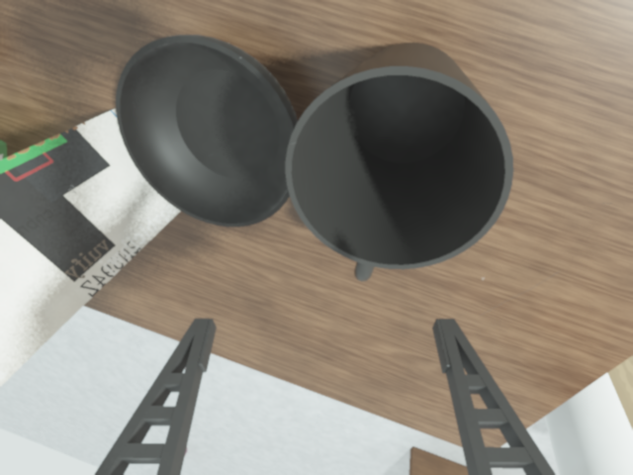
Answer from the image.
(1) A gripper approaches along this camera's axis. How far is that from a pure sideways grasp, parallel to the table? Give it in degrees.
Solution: 51°
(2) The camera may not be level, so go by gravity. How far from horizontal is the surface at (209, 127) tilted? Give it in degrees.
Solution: 0°
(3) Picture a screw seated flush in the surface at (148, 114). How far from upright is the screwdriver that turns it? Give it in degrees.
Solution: 50°
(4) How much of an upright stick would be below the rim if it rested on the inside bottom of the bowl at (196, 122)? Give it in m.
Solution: 0.032 m
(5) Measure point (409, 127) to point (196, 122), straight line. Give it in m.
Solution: 0.149 m
